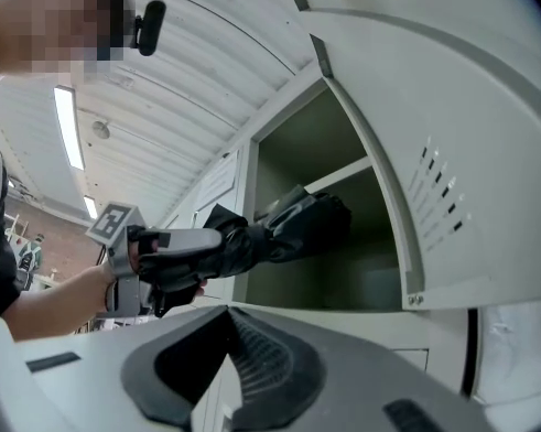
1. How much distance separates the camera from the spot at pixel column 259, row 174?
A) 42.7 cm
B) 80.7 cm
A
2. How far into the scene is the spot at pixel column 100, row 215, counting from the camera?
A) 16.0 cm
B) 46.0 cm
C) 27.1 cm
A
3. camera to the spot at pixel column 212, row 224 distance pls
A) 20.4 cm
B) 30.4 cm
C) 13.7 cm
A
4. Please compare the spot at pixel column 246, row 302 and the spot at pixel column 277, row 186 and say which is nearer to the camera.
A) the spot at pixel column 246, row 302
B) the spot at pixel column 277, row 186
A
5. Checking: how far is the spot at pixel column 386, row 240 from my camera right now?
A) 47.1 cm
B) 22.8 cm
A
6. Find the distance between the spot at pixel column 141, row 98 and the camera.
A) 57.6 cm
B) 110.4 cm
B
